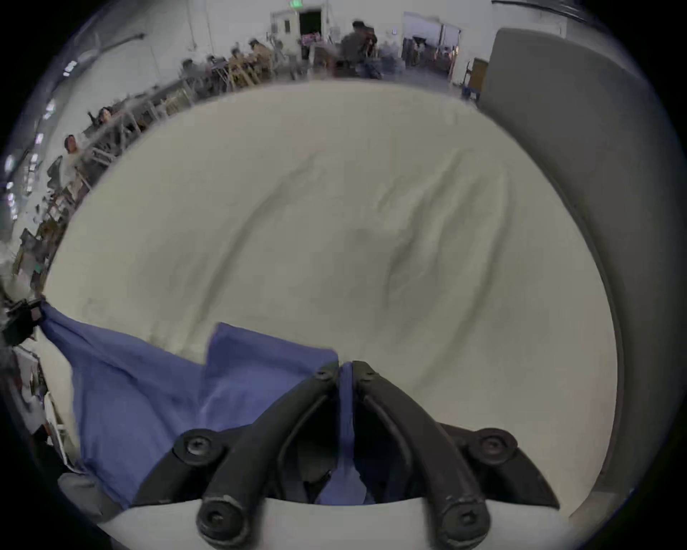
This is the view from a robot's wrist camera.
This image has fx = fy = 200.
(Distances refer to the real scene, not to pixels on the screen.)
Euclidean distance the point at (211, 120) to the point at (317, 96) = 40.6 centimeters.
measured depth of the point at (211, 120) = 50.5 centimeters.
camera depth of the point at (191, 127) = 50.8 centimeters.
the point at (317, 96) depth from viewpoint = 53.9 centimeters.
